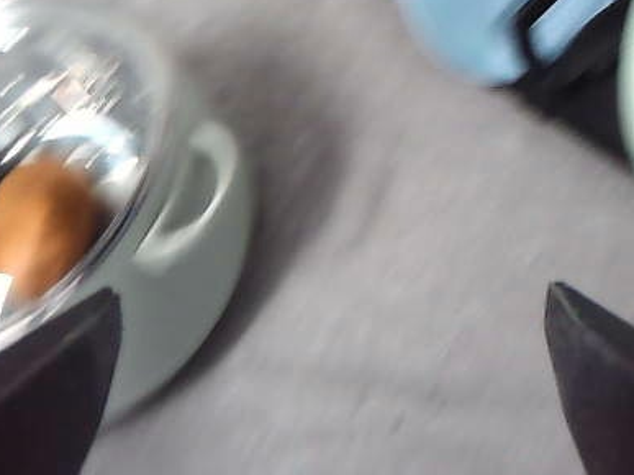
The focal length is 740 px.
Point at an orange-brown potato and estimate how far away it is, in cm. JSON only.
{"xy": [41, 220], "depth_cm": 43.3}
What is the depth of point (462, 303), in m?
0.429
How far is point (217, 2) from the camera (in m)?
0.642
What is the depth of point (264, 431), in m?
0.422
